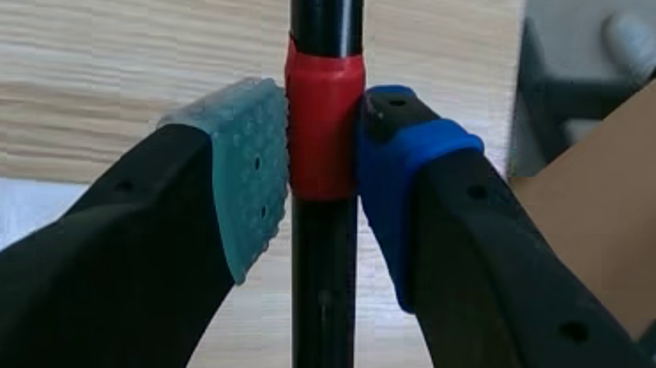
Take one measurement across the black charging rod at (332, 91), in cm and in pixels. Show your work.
Physical size ~ 1.2 cm
Opposite edges: (287, 91), (361, 92)
Size in the image = sqrt((361 - 287)**2 + (92 - 91)**2) = 74 px
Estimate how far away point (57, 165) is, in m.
0.280
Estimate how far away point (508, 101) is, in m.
0.410
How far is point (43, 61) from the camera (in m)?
0.277
